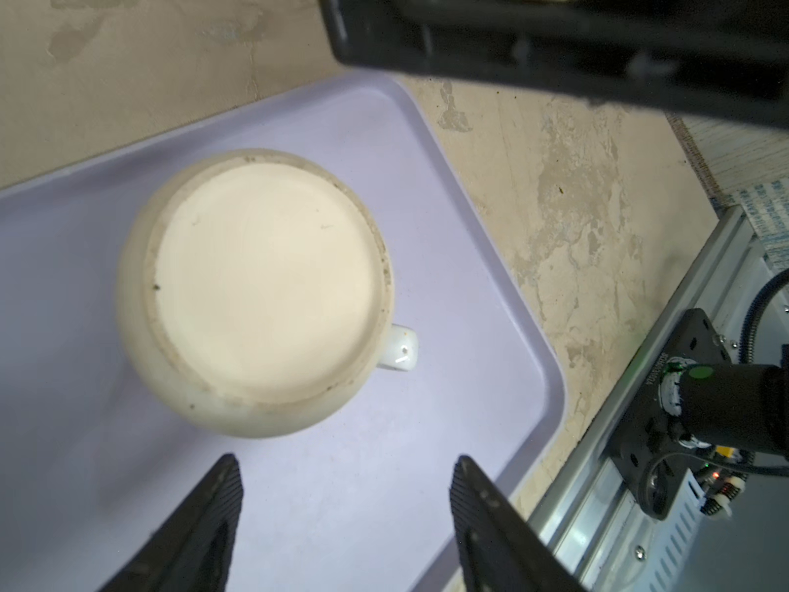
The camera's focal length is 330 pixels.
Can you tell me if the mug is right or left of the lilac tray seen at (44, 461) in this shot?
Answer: Right.
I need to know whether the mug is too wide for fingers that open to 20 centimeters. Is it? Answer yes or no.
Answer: No.
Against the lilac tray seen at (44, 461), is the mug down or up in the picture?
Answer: Up.
